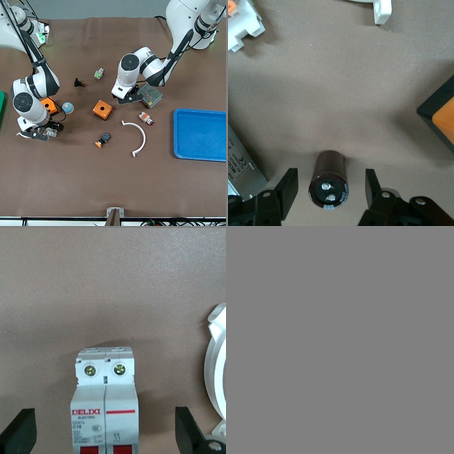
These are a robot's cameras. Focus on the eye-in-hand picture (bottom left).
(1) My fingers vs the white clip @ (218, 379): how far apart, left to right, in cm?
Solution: Right: 8.0 cm.
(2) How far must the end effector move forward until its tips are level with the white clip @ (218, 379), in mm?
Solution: 9 mm.
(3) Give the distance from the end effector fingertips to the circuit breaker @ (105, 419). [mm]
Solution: 38 mm.
